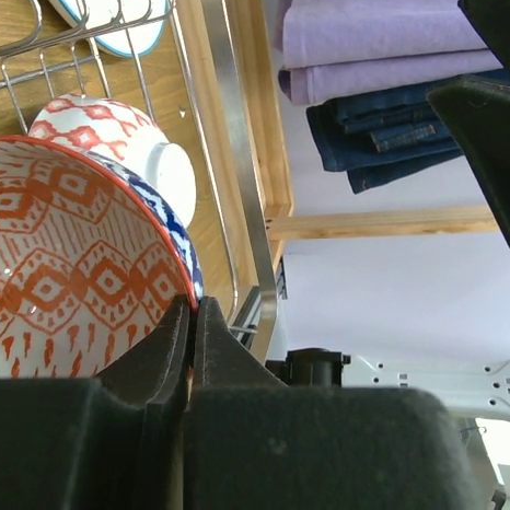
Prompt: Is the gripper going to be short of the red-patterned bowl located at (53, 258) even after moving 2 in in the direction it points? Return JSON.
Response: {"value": false}

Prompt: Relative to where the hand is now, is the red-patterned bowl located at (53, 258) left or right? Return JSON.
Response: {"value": "left"}

